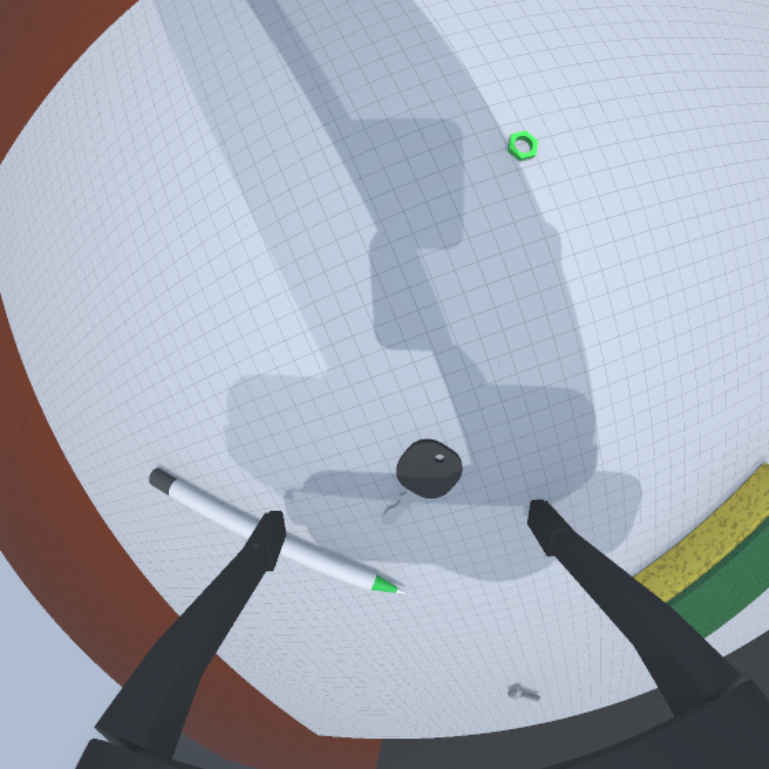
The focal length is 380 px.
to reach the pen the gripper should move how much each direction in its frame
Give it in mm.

57 millimeters left, 28 millimeters down and 17 millimeters forward in the gripper frame.

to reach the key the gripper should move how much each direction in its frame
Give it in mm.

7 millimeters right, 19 millimeters up and 8 millimeters forward in the gripper frame.

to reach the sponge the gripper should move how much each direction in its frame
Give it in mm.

155 millimeters right, 23 millimeters down and 38 millimeters back in the gripper frame.

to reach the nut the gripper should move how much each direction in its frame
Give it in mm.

40 millimeters right, 149 millimeters up and 10 millimeters back in the gripper frame.

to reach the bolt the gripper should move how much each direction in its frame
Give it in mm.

88 millimeters right, 174 millimeters down and 8 millimeters forward in the gripper frame.

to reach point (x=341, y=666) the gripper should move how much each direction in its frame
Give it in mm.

41 millimeters left, 163 millimeters down and 37 millimeters forward in the gripper frame.

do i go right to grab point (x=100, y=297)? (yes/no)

no

